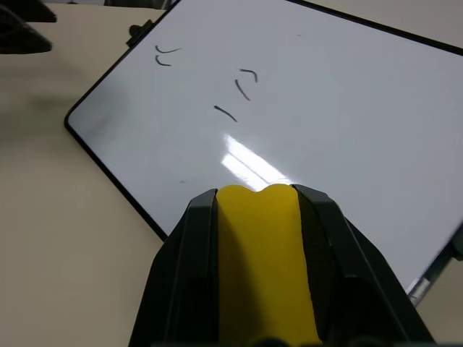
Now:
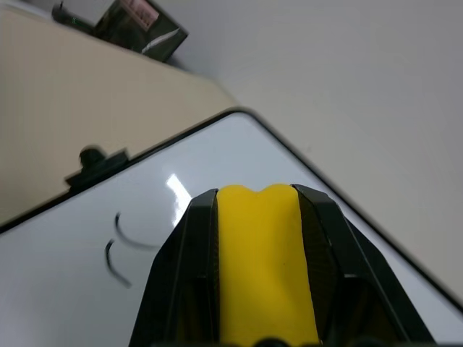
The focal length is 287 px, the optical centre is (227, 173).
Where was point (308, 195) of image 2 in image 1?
on the gripper
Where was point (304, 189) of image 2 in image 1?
on the gripper
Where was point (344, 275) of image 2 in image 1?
on the gripper
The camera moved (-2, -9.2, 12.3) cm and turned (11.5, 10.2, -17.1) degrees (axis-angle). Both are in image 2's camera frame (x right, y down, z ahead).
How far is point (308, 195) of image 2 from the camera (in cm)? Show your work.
Same point in image 1: it moves with the camera, so can't triangulate
Estimated depth: about 9.1 cm
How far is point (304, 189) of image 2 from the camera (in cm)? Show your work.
Same point in image 1: it moves with the camera, so can't triangulate
Estimated depth: about 9.8 cm
